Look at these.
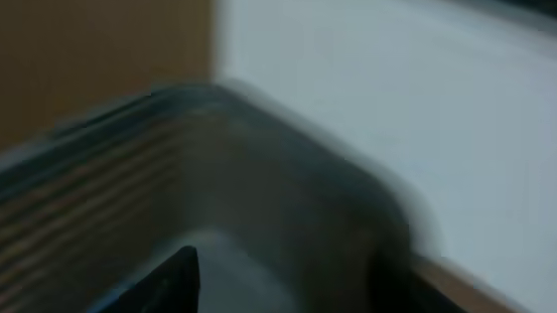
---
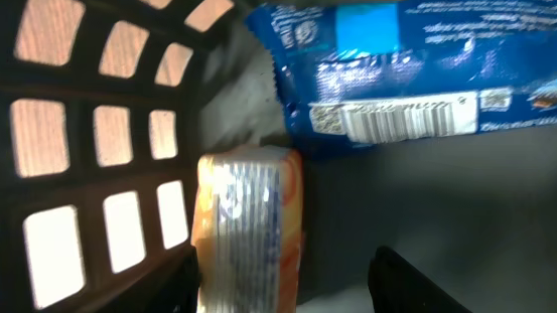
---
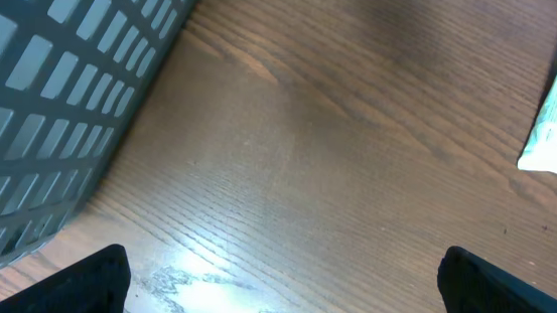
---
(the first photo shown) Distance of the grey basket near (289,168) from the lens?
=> 35.7 centimetres
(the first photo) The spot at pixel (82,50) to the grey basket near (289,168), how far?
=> 36.8 centimetres
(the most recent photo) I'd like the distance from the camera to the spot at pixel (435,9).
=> 31.6 centimetres
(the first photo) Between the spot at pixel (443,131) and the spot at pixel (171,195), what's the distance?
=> 37.4 centimetres
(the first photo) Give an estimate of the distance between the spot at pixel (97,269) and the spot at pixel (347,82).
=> 41.1 centimetres
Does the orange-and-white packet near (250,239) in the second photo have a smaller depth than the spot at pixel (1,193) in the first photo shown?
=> yes
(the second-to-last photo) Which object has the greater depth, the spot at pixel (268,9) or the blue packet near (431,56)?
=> the spot at pixel (268,9)
